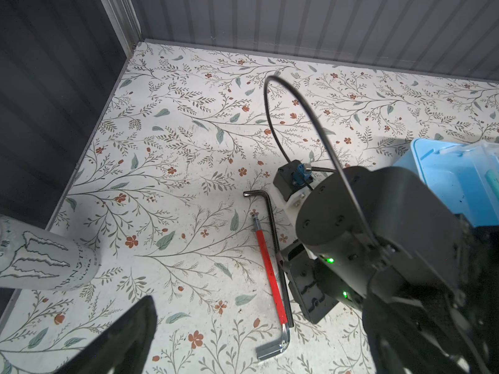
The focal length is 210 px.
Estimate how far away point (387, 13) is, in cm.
49.7
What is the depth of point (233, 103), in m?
0.466
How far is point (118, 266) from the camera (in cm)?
30.9
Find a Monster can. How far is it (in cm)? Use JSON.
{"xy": [12, 255], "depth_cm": 18.7}
